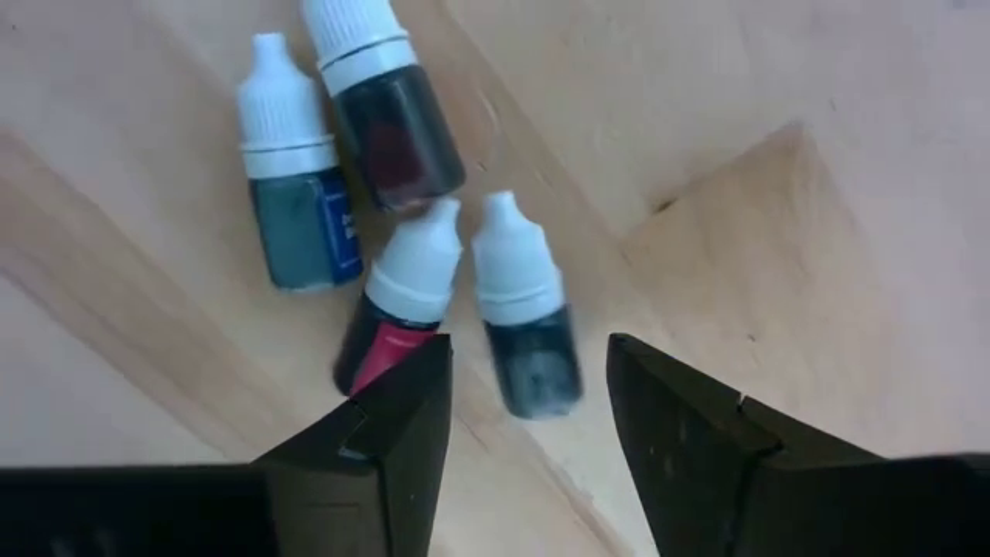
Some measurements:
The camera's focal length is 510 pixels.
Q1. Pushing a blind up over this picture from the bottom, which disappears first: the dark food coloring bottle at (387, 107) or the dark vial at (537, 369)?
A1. the dark vial

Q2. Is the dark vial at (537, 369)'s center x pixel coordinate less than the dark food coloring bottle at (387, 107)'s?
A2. no

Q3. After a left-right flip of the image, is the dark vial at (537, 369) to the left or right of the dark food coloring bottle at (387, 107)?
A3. left

